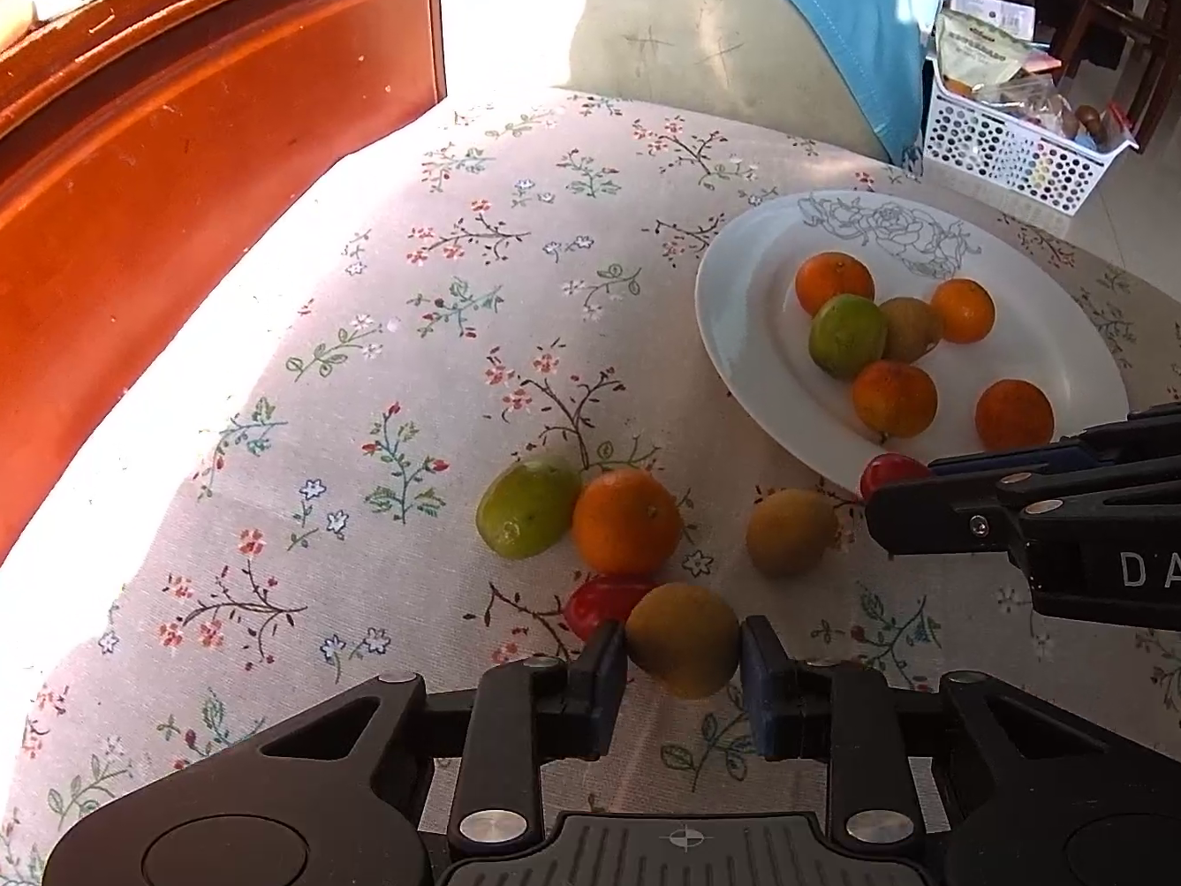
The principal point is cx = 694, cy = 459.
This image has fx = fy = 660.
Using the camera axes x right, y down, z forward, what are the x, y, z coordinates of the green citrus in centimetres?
(-4.6, 0.9, 18.8)

